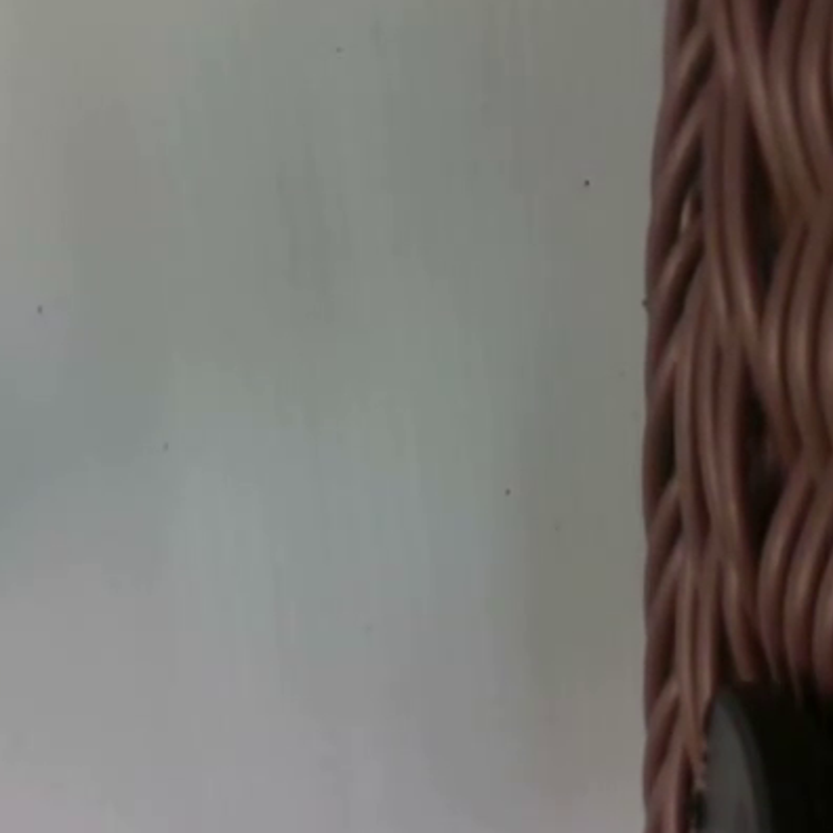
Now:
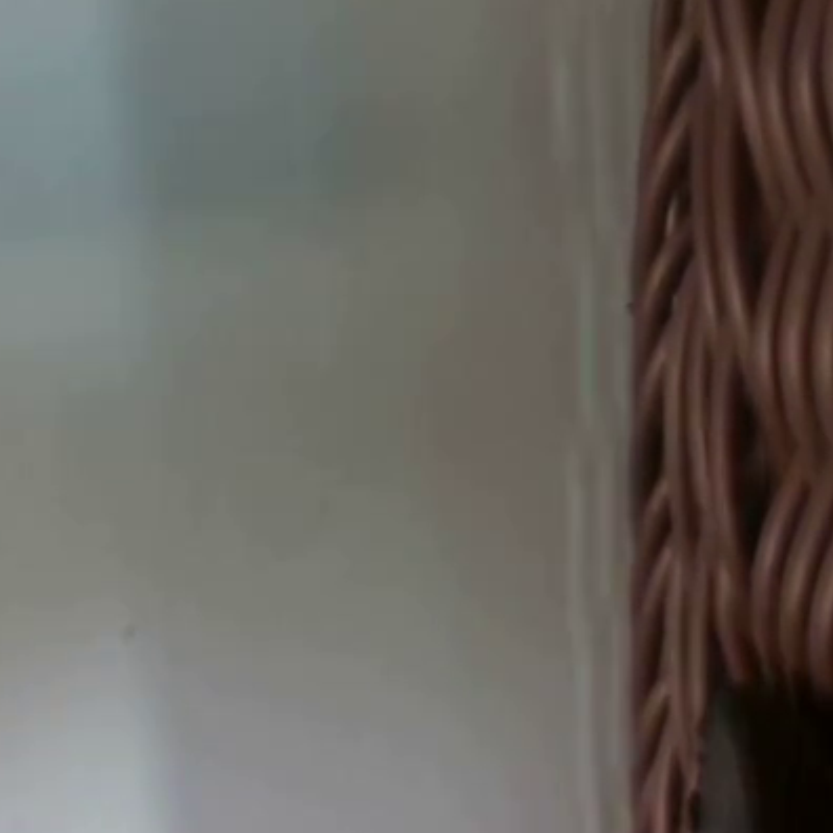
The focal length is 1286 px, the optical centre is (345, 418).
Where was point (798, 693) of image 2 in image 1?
on the gripper
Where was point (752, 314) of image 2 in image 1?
moved
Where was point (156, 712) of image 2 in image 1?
out of view
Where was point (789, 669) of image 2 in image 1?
on the gripper
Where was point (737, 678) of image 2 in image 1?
on the gripper
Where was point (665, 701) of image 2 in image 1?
on the gripper
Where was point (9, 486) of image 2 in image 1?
out of view
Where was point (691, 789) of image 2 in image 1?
on the gripper
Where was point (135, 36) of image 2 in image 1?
out of view
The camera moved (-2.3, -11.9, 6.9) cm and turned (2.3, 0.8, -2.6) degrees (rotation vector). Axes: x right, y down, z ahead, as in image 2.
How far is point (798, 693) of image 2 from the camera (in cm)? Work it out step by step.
Same point in image 1: it moves with the camera, so can't triangulate
Estimated depth ≈ 9.5 cm
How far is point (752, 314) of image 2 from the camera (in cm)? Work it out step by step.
Same point in image 1: it moved, so can't triangulate
Estimated depth ≈ 9.6 cm
